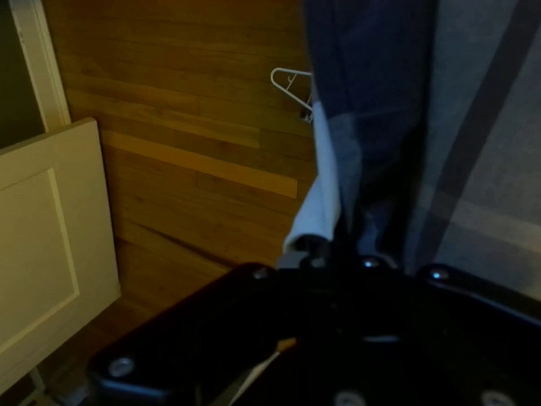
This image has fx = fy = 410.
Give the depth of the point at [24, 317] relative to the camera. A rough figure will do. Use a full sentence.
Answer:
The point at [24, 317] lies at roughly 1.6m from the camera.
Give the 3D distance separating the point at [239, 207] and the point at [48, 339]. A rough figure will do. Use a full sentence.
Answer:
The distance of the point at [239, 207] from the point at [48, 339] is about 1.2m.
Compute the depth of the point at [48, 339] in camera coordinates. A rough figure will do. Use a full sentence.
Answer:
From the look of it, the point at [48, 339] is 1.8m from the camera.
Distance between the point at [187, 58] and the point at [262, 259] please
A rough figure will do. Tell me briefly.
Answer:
Straight-line distance, the point at [187, 58] to the point at [262, 259]: 0.7m.
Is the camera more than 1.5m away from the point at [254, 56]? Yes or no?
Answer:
no
